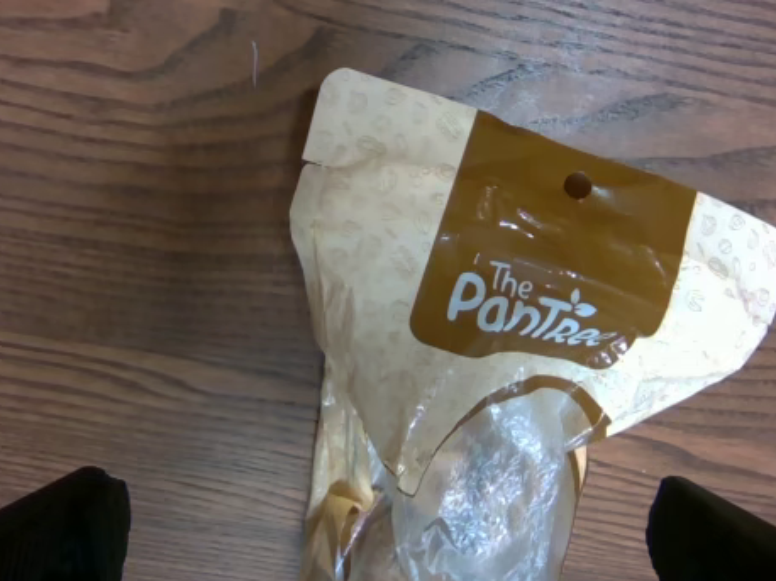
Q: How much further along its pointing direction must the tool tip go to reach the level of the packet seen at (544, 288)?
[A] 34 millimetres
[B] 118 millimetres
[C] 64 millimetres
A: C
Q: Sideways distance, fingertips to the packet seen at (544, 288)?
[A] left: 44 millimetres
[B] right: 44 millimetres
A: B
Q: What's the vertical misalignment between the gripper heading and the packet seen at (544, 288), seen in the wrist cam?
A: up: 11 millimetres
